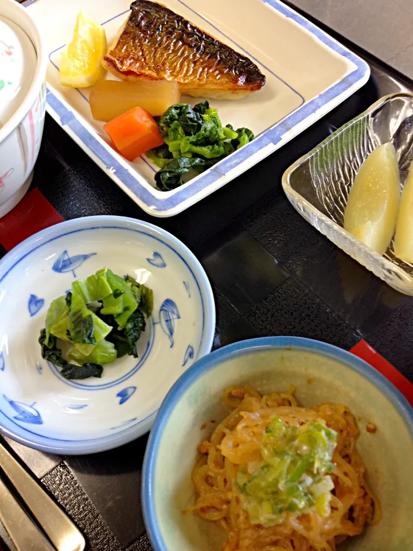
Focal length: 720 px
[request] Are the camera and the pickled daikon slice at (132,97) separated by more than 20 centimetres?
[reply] Yes.
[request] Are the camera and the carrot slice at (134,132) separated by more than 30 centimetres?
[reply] Yes.
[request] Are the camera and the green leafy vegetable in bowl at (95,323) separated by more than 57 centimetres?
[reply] No.
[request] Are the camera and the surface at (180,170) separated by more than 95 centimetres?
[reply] No.
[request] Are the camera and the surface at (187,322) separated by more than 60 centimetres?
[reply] No.
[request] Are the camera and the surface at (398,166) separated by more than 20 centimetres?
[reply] Yes.
